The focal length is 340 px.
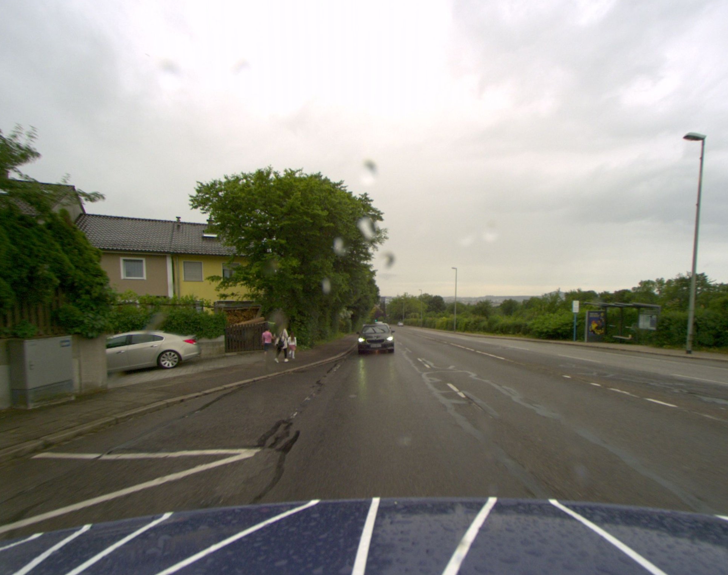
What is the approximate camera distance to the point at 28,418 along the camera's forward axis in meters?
5.84

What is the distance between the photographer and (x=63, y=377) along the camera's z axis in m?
6.52

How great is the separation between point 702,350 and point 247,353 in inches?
906

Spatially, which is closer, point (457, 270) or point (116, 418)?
point (116, 418)

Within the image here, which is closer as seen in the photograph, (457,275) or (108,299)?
(108,299)

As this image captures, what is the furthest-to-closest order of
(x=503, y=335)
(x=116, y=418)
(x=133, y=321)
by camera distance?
(x=503, y=335) > (x=133, y=321) > (x=116, y=418)

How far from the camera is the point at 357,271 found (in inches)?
1181

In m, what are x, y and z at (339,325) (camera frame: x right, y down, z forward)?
(-2.17, 3.48, 31.08)

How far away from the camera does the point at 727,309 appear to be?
54.8 feet

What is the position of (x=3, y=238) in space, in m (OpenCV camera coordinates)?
(-5.93, -0.77, 6.06)

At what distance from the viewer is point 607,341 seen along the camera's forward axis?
2410 centimetres

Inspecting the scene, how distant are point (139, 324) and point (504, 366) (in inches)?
549

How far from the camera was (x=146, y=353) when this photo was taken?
11839 millimetres

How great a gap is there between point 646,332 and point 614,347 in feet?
7.39

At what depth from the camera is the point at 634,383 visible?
8.42 metres

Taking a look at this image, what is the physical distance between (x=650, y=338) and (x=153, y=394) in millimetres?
26277

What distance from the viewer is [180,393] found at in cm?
825

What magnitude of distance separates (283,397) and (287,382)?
222 cm

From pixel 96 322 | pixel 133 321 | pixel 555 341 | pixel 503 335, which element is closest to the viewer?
pixel 96 322

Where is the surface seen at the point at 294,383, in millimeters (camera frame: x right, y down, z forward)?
(-1955, 2768, 9711)

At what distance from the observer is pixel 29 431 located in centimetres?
524

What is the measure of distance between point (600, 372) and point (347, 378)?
8.06 metres

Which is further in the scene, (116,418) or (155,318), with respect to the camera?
(155,318)
